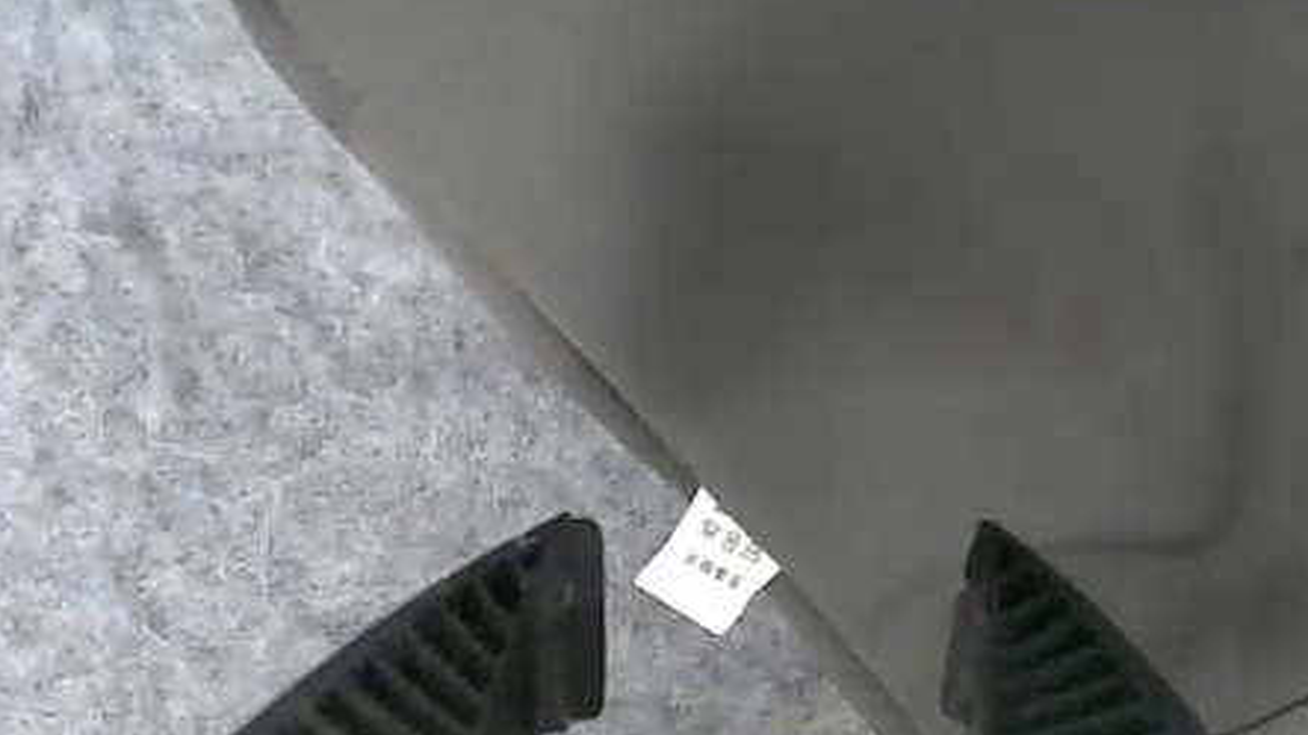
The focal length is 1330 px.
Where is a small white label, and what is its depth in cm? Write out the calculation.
Location: (713, 565)
Opposite edges: (679, 613), (740, 529)
Apparent size = √((740 − 679)² + (613 − 529)²) = 104 px
Physical size ≈ 1.2 cm
Distance from the camera = focal length × physical size / apparent size = 1330 × 1.2 / 104 = 15.3 cm
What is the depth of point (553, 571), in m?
0.125
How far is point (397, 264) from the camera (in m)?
0.206
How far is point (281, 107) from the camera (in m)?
0.198
